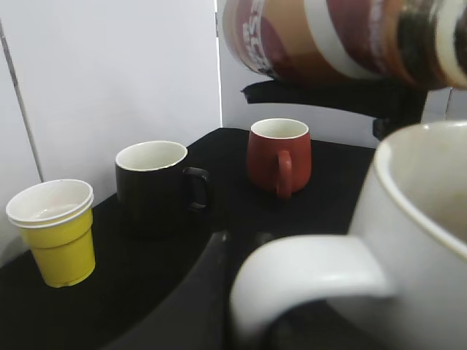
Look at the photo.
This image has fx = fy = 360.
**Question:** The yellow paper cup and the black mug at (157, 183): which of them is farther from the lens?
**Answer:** The black mug.

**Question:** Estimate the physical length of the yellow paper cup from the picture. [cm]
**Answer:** Approx. 10.1 cm.

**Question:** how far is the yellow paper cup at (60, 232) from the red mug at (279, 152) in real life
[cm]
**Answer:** Approx. 26.0 cm.

